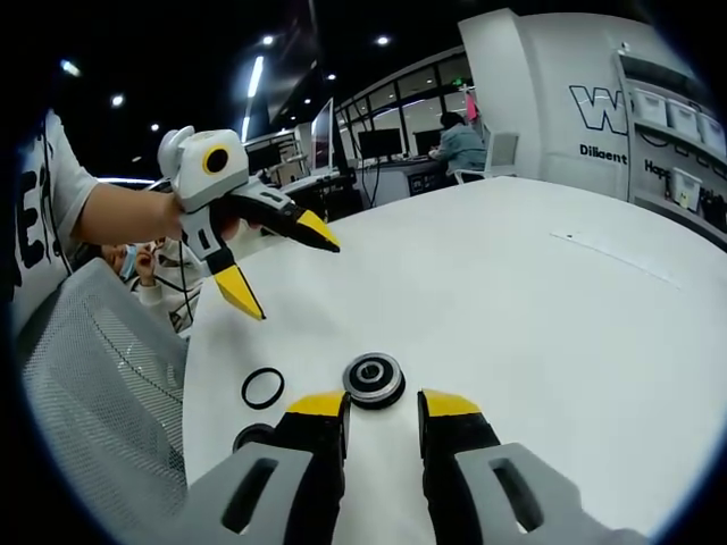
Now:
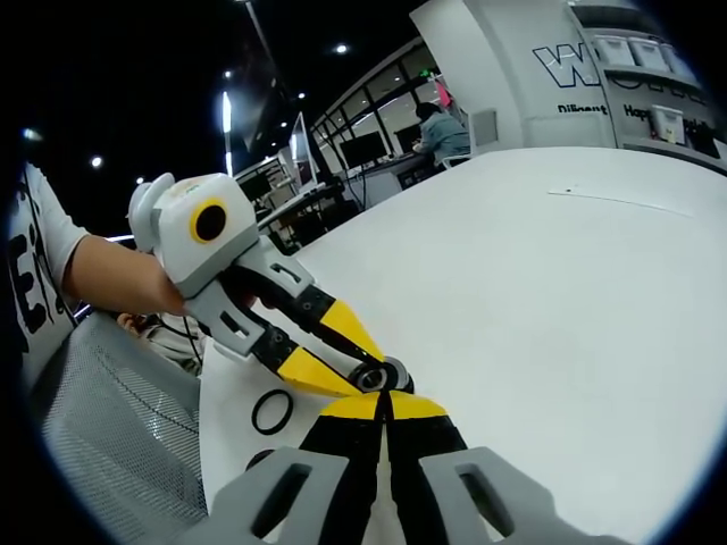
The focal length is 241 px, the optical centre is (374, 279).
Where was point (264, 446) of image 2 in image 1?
[252, 420]
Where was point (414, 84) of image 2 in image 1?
[444, 90]
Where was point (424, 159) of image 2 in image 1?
[437, 166]
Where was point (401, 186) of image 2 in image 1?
[409, 188]
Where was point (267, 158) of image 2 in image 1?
[283, 130]
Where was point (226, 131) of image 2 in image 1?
[250, 95]
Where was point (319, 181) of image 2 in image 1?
[334, 167]
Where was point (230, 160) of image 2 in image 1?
[246, 125]
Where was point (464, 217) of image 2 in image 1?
[468, 238]
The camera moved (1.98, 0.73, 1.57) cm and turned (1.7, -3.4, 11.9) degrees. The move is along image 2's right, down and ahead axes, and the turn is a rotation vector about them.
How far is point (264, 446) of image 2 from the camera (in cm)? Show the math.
Same point in image 1: (252, 420)
Lens distortion: too large to triangulate
Estimated depth ≈ 13.2 cm
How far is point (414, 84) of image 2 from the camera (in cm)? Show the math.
Same point in image 1: (444, 90)
Lens distortion: too large to triangulate
Estimated depth ≈ 266.0 cm
